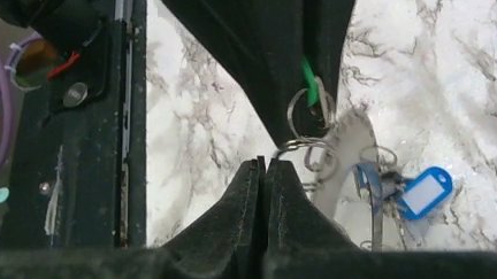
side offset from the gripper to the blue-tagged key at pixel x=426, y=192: Right 0.095m.
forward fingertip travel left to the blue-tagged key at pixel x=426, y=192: 0.068m.
